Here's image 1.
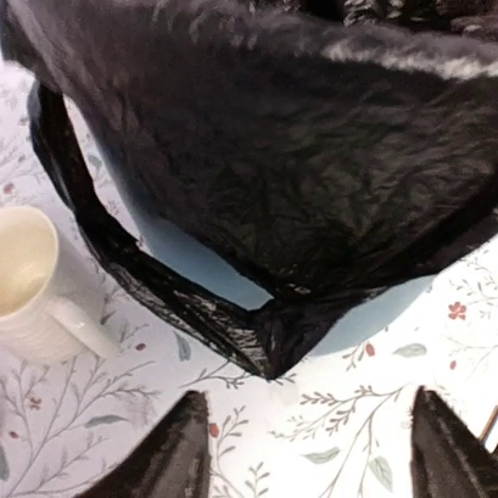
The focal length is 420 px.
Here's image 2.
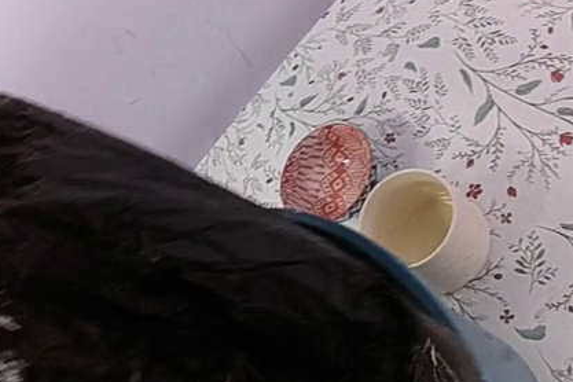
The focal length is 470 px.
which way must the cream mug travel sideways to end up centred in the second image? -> left
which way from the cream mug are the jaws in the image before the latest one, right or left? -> right
